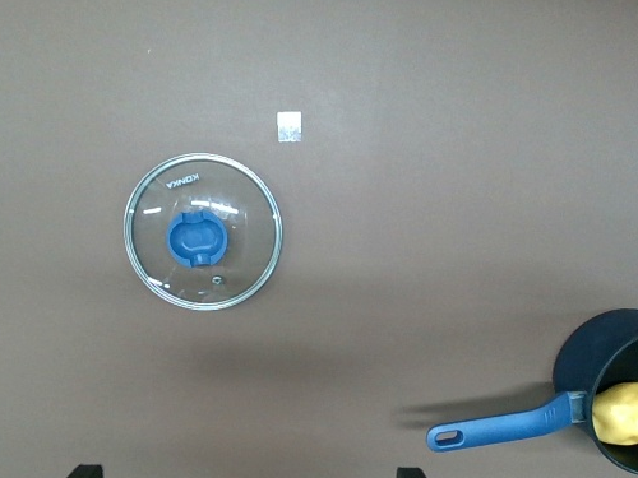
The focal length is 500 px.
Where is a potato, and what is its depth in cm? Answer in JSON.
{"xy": [633, 411], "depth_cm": 51.4}
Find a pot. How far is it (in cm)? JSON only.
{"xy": [606, 356], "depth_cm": 50.5}
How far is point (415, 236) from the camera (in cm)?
54.8
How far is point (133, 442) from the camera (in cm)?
59.6
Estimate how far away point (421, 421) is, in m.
0.593
